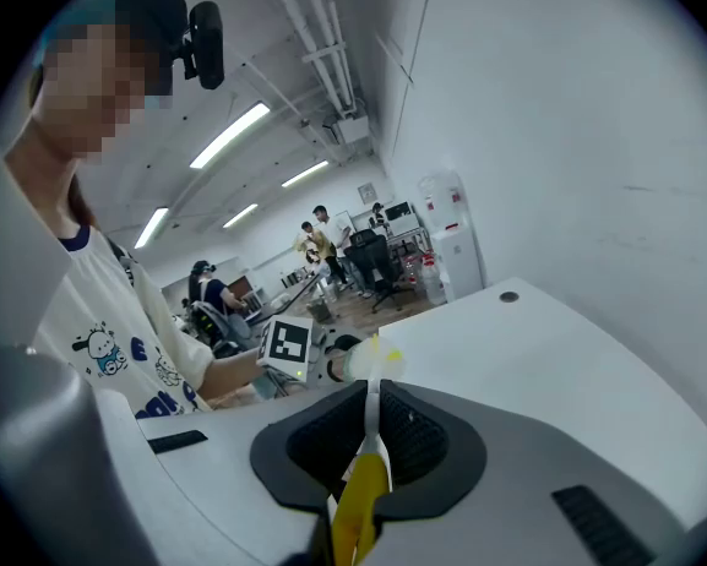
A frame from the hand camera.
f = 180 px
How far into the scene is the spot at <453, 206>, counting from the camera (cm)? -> Depth: 121.6 centimetres.
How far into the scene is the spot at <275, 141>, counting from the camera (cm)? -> Depth: 311.5 centimetres.
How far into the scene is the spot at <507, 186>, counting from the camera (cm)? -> Depth: 65.8 centimetres.
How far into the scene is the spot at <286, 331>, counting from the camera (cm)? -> Depth: 24.7 centimetres.
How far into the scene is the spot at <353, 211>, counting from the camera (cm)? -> Depth: 520.3 centimetres.
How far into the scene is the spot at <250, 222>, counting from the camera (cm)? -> Depth: 539.3 centimetres.
